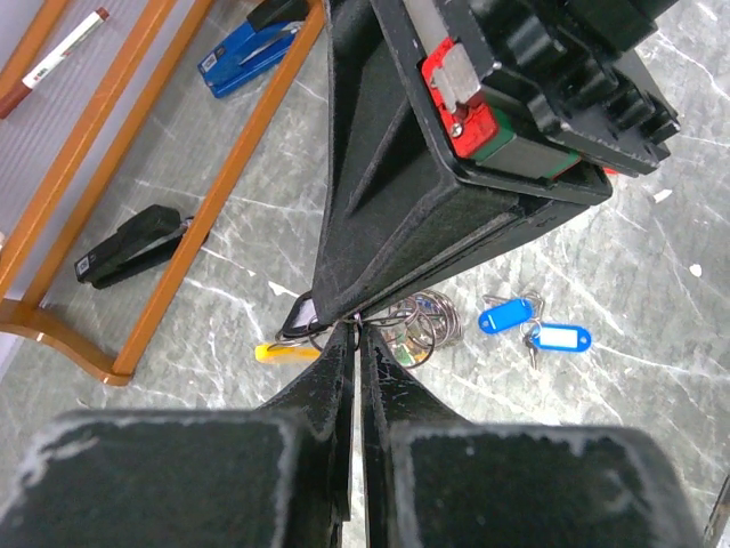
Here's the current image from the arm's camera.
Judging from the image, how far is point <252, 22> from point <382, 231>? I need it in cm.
I'd say 48.2 cm.
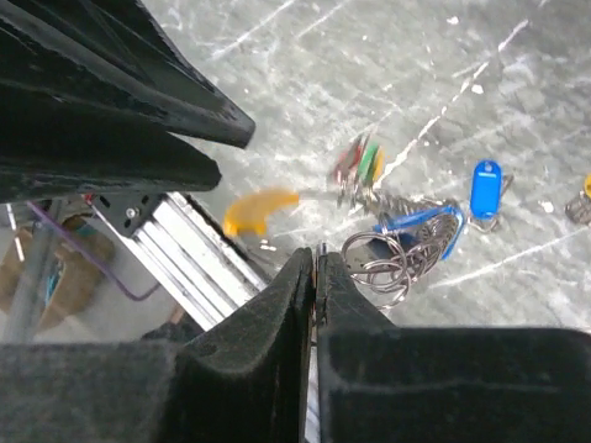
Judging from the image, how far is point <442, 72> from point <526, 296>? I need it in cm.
I'd say 20.1 cm.
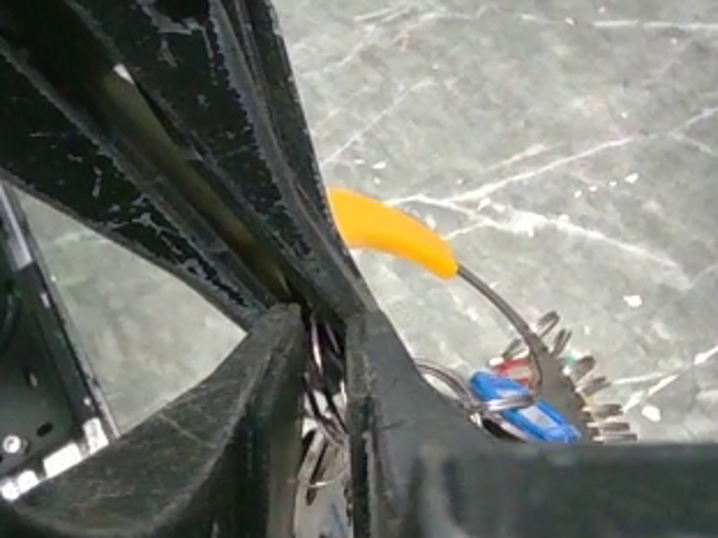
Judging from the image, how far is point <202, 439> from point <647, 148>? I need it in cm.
I'd say 46.0 cm.
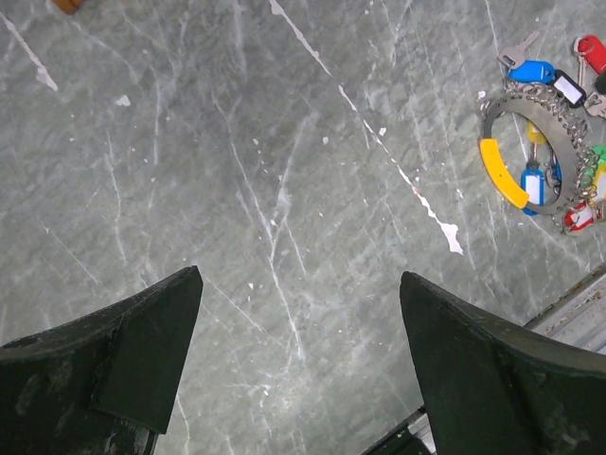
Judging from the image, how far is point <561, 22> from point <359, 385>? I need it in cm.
I'd say 43.4 cm.
